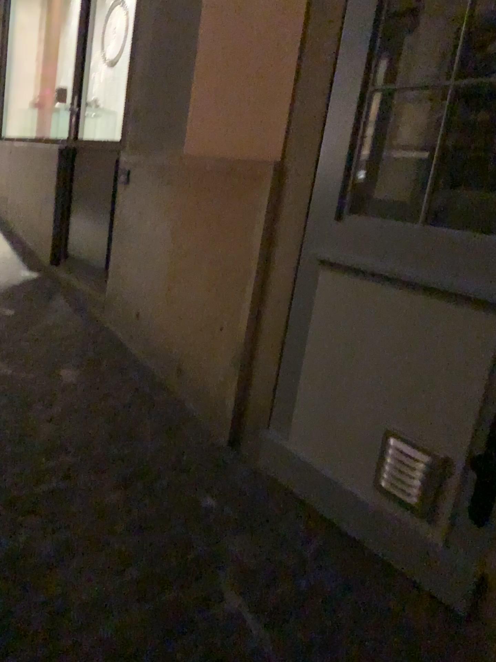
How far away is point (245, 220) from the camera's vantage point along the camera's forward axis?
2070 mm

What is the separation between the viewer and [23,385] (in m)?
2.35

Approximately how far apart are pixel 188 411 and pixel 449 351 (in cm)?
128

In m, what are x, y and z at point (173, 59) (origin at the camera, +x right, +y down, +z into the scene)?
(-0.34, -1.22, 2.55)

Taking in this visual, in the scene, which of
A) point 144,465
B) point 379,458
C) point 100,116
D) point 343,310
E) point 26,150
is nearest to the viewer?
point 379,458

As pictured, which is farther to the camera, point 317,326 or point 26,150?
point 26,150

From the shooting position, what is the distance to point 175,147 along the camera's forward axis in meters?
2.51

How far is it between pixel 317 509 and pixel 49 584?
85 centimetres

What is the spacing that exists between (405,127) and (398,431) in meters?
0.90

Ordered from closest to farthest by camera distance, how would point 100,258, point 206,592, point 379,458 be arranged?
1. point 206,592
2. point 379,458
3. point 100,258

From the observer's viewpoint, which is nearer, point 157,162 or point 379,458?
point 379,458

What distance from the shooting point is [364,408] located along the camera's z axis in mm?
1672

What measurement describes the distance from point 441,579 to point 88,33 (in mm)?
3638

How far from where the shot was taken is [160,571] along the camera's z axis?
5.08ft

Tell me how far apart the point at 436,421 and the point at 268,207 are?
956 millimetres

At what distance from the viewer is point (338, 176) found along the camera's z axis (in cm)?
177

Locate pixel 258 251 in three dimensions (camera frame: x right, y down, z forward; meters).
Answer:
(0.04, -0.27, 2.02)

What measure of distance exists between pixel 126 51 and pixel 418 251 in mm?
2284

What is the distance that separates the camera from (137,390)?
8.14 ft

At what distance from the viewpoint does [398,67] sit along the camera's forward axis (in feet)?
5.48

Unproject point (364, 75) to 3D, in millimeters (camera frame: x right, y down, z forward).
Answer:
(366, -777, 1718)

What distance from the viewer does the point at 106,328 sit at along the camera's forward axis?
3068 millimetres

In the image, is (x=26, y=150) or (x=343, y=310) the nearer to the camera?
(x=343, y=310)
